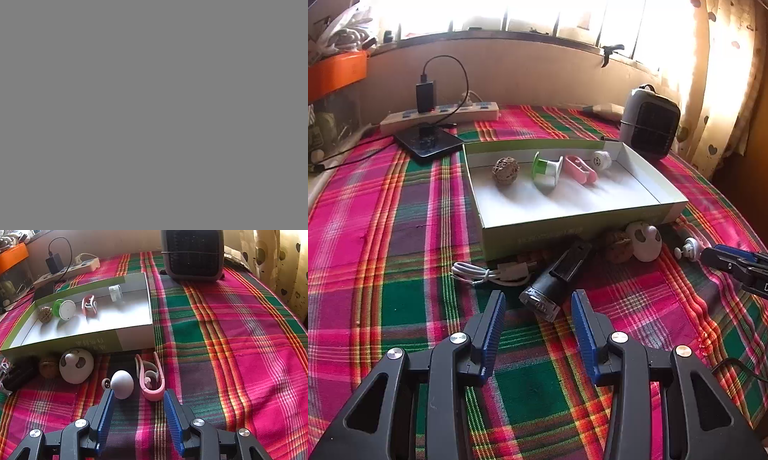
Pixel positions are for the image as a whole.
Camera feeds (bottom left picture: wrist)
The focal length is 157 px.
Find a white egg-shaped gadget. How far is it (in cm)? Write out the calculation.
Location: (122, 384)
Endpoints: (111, 378), (132, 392)
Span in the image = sqrt((132 - 111)**2 + (392 - 378)**2) = 25 px
Real span ~ 2.2 cm
Depth = focal length * real span / span in the image = 157 * 2.2 / 25 = 13.8 cm
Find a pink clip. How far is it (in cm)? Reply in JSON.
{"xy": [152, 379], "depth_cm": 14.2}
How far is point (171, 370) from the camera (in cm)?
15.6
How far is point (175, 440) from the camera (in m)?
0.076
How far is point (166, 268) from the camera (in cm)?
27.3
